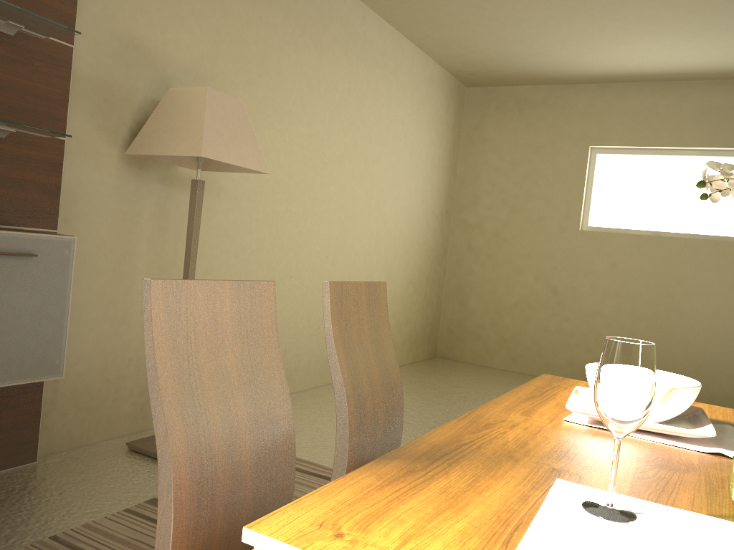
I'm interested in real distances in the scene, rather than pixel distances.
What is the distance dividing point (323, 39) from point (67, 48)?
2.11 meters

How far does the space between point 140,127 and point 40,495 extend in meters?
1.76

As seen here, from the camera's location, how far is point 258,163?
3172 mm

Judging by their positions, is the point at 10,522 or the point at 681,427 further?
the point at 10,522

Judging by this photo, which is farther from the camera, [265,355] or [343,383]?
[343,383]

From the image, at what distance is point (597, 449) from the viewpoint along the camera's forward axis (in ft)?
3.80

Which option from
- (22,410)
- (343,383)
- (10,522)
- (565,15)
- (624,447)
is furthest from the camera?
(565,15)

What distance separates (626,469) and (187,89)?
2.64 m

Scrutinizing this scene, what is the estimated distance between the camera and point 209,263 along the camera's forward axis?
12.3ft

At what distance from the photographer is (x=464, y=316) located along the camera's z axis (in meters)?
6.92

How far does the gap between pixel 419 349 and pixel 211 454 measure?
5583 millimetres

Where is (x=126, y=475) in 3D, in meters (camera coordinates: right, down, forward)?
(-1.07, 0.89, 2.82)

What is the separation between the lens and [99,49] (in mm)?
2938

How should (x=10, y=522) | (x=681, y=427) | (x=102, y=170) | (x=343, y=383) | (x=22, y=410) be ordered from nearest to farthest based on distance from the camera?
(x=681, y=427) < (x=343, y=383) < (x=10, y=522) < (x=22, y=410) < (x=102, y=170)

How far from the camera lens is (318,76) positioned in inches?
177

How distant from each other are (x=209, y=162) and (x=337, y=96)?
1.62 meters

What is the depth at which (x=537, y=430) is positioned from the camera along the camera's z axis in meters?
1.25

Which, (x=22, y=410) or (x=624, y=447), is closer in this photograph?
(x=624, y=447)

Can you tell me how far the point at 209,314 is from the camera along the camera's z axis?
1.21 metres

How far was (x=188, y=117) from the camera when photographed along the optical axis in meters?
2.94

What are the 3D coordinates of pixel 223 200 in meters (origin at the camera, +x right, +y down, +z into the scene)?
(-0.85, -0.44, 3.78)

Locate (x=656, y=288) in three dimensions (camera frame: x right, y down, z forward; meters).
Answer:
(2.74, 0.13, 6.02)

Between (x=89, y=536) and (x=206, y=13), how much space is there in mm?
2673
